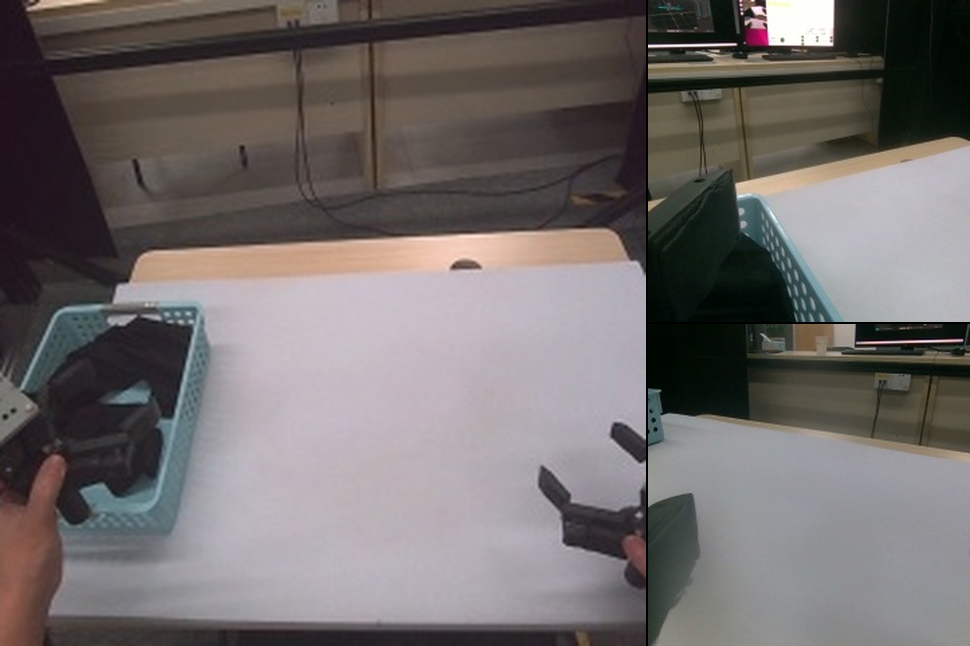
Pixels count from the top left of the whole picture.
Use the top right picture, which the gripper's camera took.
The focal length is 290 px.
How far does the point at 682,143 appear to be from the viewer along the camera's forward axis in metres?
1.448

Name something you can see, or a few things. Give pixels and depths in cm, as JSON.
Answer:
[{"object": "basket", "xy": [792, 262], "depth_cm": 23.5}]

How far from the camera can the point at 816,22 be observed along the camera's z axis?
71.25 inches

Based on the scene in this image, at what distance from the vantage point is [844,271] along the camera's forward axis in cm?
32.2

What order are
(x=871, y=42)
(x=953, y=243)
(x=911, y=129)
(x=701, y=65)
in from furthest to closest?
(x=871, y=42), (x=911, y=129), (x=701, y=65), (x=953, y=243)

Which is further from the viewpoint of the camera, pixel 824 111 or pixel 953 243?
pixel 824 111

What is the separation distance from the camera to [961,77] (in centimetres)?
134.2

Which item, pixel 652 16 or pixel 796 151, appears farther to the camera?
pixel 796 151

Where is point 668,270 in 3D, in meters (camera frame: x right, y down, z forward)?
(-0.029, 0.023, 0.065)

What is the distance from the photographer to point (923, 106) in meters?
1.517

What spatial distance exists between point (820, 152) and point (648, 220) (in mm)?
2160

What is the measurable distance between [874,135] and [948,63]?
808mm

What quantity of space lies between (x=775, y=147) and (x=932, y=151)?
3.726 ft

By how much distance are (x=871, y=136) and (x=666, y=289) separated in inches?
86.86

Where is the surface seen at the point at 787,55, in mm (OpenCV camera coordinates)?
(-123, -614, 1727)

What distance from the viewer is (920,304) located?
27.9 cm

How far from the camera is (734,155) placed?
62.98 inches

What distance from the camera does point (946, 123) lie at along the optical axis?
1.435m
